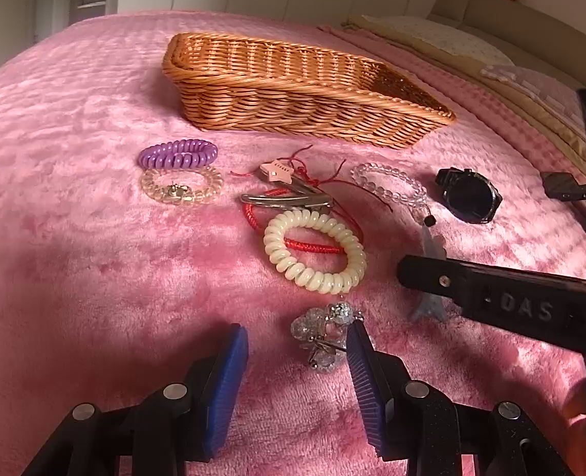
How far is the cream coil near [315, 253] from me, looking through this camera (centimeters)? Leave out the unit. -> 17.4
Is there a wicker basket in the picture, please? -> Yes, there is.
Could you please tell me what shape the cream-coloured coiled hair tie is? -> It is shaped like a round ring.
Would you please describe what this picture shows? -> A gripper reaches over a pink blanket on a bed, where hair accessories, bracelets and a dark watch lie in front of a woven basket.
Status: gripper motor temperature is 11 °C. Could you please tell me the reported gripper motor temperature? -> 11 °C.
